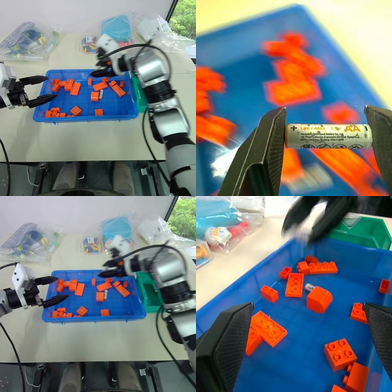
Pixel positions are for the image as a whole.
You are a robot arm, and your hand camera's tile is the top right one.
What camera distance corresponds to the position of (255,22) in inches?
11.45

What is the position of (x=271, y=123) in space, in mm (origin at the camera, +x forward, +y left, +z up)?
(77, 10, -11)

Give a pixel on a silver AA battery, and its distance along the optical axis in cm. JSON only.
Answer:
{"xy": [327, 135], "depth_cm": 9.1}

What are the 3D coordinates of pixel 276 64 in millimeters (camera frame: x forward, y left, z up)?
(251, 25, 49)

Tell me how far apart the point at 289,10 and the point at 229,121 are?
21.4cm

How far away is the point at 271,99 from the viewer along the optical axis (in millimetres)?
228

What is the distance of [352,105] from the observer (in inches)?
8.05

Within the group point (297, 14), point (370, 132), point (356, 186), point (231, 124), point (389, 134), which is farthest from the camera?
point (297, 14)

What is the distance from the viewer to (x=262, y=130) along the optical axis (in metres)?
0.072

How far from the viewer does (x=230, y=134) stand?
21.0cm

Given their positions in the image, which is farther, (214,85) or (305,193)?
(214,85)

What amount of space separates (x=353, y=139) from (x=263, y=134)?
0.159 ft

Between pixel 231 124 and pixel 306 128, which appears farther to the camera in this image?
pixel 231 124

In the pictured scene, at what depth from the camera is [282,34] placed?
274mm

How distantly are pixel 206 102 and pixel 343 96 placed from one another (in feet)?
0.598

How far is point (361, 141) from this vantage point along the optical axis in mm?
88

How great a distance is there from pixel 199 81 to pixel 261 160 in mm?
234

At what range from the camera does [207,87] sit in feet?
0.806
